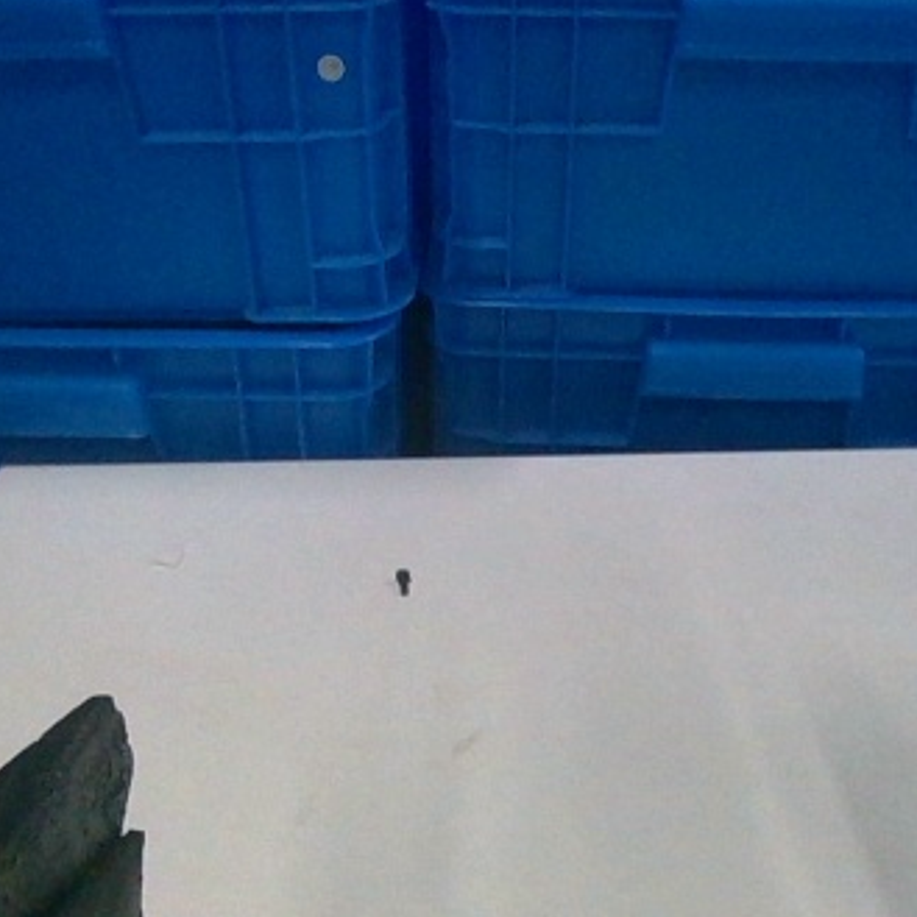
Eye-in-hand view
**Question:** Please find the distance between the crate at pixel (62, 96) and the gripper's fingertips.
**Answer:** 16.3 inches.

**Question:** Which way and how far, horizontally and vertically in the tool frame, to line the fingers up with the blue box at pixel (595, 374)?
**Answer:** Right 1.5 inches / down 6.7 inches.

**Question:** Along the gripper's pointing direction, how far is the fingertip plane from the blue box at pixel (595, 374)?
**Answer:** 16.2 inches.

